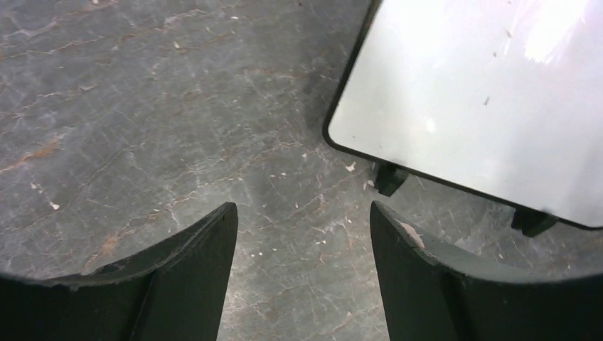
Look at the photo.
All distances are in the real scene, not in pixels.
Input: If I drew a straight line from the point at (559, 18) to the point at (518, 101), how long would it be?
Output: around 6cm
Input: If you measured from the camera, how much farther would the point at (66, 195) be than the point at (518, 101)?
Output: around 4cm
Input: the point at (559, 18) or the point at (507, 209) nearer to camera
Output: the point at (559, 18)
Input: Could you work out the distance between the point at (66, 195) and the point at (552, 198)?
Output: around 44cm
